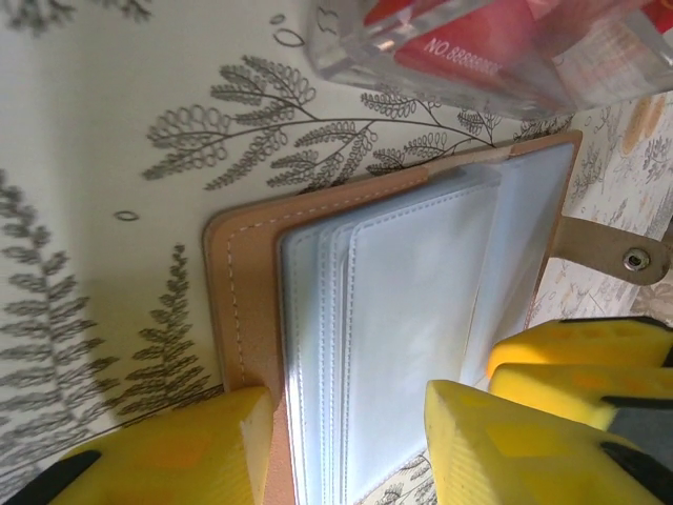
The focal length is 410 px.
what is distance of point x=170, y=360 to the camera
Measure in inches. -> 3.0 inches.
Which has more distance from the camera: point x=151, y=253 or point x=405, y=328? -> Point x=405, y=328.
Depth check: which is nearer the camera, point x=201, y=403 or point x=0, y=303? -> Point x=0, y=303.
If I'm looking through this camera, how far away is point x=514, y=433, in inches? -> 2.8 inches.
